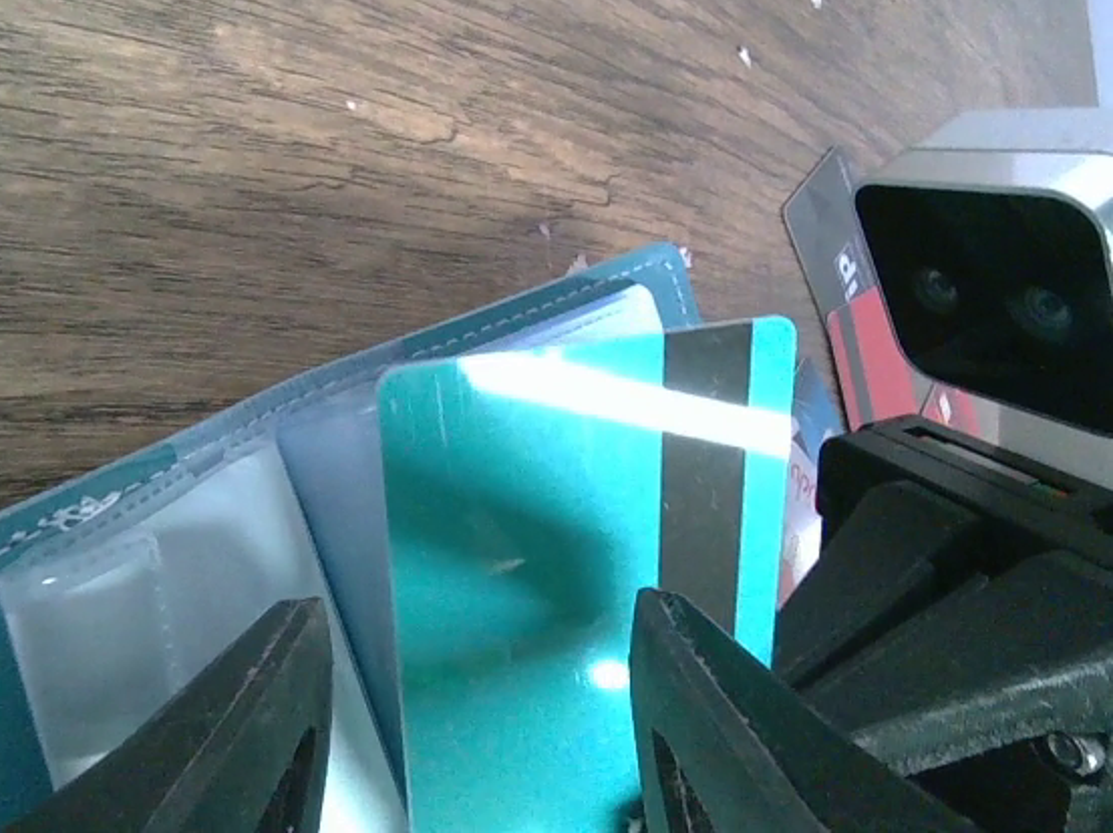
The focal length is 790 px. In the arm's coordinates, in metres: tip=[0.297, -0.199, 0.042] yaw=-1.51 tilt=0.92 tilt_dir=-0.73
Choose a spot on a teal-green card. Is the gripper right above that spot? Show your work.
Teal-green card: pixel (542, 465)
Where the gripper would land: (482, 644)
Error right in the picture ≈ -0.001 m
Error up in the picture ≈ 0.021 m
Picture right, in the arm's axes = (cos(yaw), sin(yaw)) = (cos(-1.51), sin(-1.51)) = (0.061, -0.998)
Picture up, in the arm's axes = (-sin(yaw), cos(yaw)) = (0.998, 0.061)
Move = error right × picture right + error up × picture up = -0.001 × (0.061, -0.998) + 0.021 × (0.998, 0.061) = (0.021, 0.002) m
New position = tip + move = (0.297, -0.199) + (0.021, 0.002) = (0.318, -0.197) m
Length of the move = √(0.021² + 0.002²) = 0.021 m
Lined up (within 0.02 m)? 0.021 ≥ 0.02, so no
